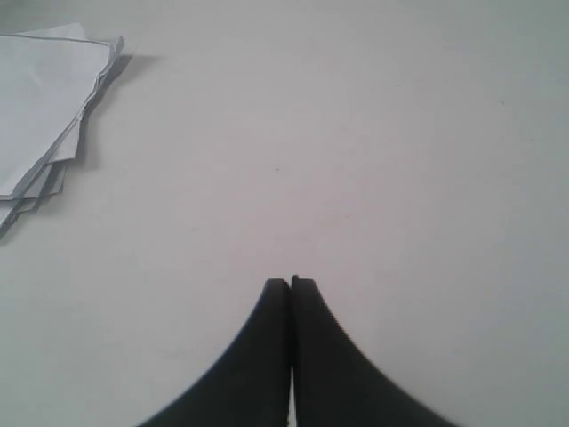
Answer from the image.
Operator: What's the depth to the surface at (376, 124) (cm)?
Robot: 35.5cm.
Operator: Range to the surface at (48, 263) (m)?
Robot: 0.269m.
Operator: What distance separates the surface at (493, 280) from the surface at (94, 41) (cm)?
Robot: 40.8cm.
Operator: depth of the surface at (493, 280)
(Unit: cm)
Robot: 25.0cm.
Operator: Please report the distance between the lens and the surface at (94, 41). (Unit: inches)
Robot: 17.1in.
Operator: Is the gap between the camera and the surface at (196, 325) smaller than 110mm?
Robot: No.
